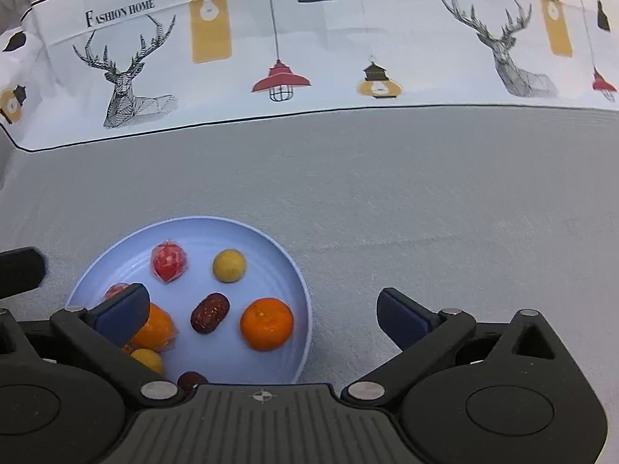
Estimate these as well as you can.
camera frame: the location of the light blue plate at (220, 354) relative to the dark red date at (210, 312), as left/right, up/down, forward/back distances? Roughly is fine.

1 centimeter right, 3 centimeters down and 1 centimeter back.

Given a maximum jaw aperture of 1.2 centimeters, is the yellow ball fruit at (228, 267) narrow enough to be grasped between the jaws?

No.

What 3D move in camera directions (left/right, up/down, forward/back) takes the light blue plate at (220, 354) to the position of the small orange fruit at (267, 318)? Roughly is fine.

3 centimeters right, 3 centimeters up and 1 centimeter back.

